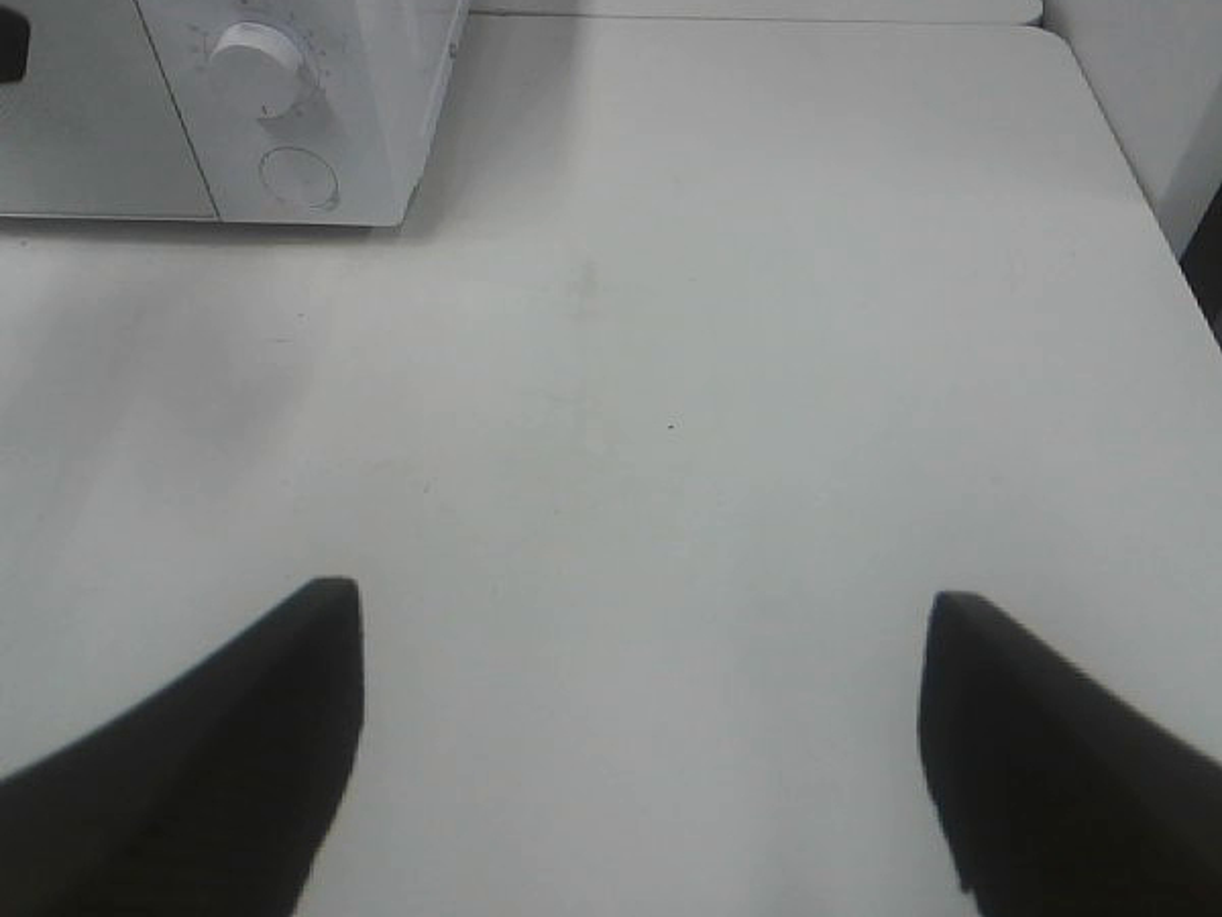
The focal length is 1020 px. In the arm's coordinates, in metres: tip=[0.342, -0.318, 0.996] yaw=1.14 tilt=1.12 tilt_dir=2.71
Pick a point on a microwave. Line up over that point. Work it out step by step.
Microwave: pixel (192, 80)
Spot straight below the gripper: below the picture
Error right in the picture ~ -0.193 m
Error up in the picture ~ 0.351 m
Picture right, in the arm's axes = (cos(yaw), sin(yaw)) = (cos(1.14), sin(1.14)) = (0.418, 0.909)
Picture up, in the arm's axes = (-sin(yaw), cos(yaw)) = (-0.909, 0.418)
Move = error right * picture right + error up * picture up = -0.193 * (0.418, 0.909) + 0.351 * (-0.909, 0.418) = (-0.400, -0.029) m
New position = tip + move = (0.342, -0.318) + (-0.400, -0.029) = (-0.058, -0.347) m
Distance to move = sqrt((-0.400)**2 + (-0.029)**2) = 0.401 m
Lined up before the move (within 0.02 m)? 0.401 >= 0.02, so no
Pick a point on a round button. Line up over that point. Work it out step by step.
Round button: pixel (259, 72)
Spot straight below the gripper: below the picture
Error right in the picture ~ -0.157 m
Error up in the picture ~ 0.334 m
Picture right, in the arm's axes = (cos(yaw), sin(yaw)) = (cos(1.14), sin(1.14)) = (0.418, 0.909)
Picture up, in the arm's axes = (-sin(yaw), cos(yaw)) = (-0.909, 0.418)
Move = error right * picture right + error up * picture up = -0.157 * (0.418, 0.909) + 0.334 * (-0.909, 0.418) = (-0.369, -0.003) m
New position = tip + move = (0.342, -0.318) + (-0.369, -0.003) = (-0.027, -0.321) m
Distance to move = sqrt((-0.369)**2 + (-0.003)**2) = 0.369 m
Lined up before the move (within 0.02 m)? 0.369 >= 0.02, so no
